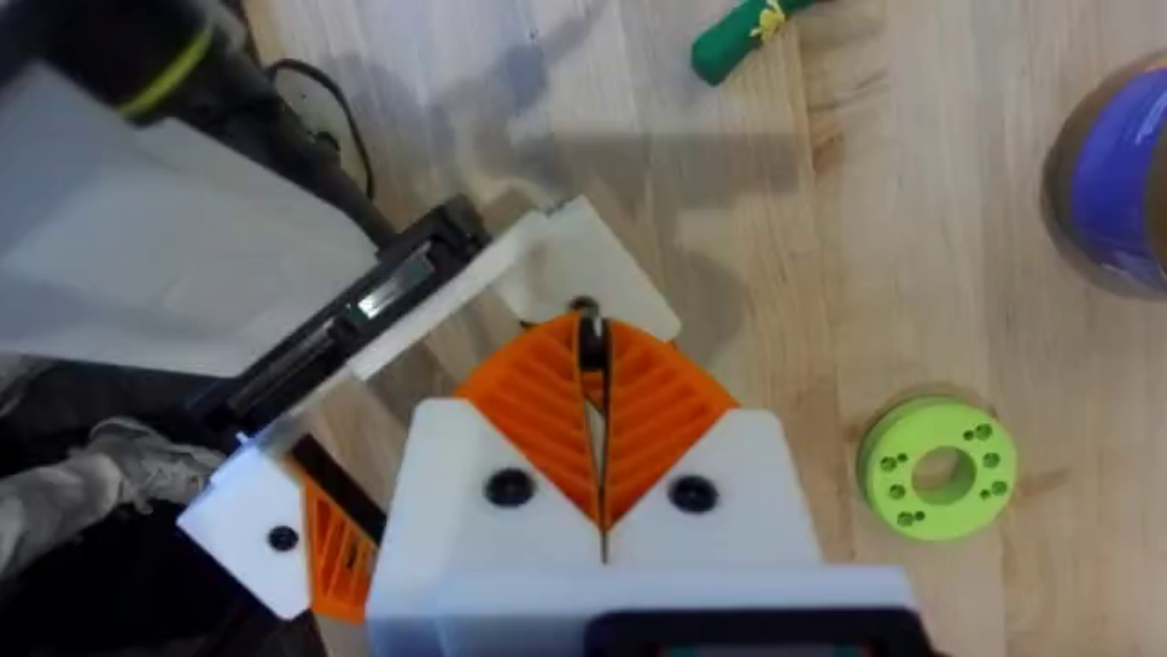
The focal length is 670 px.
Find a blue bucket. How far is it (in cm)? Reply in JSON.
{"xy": [1116, 174], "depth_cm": 31.3}
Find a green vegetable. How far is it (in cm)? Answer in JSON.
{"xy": [752, 35], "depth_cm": 33.5}
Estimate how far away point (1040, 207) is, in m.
0.377
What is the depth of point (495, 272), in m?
0.194
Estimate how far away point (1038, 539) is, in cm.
42.6
